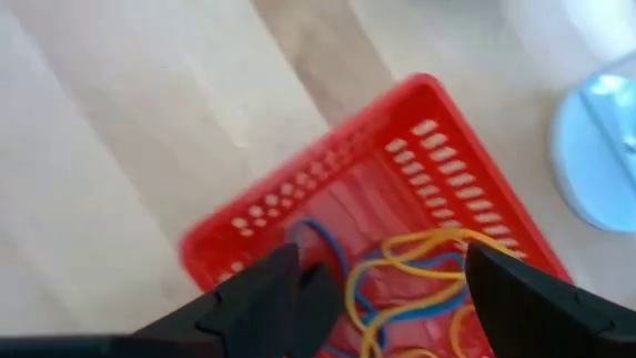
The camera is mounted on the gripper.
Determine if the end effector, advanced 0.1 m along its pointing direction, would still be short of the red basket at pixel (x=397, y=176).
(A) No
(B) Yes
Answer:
(A) No
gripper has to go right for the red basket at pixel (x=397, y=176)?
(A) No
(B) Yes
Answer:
(B) Yes
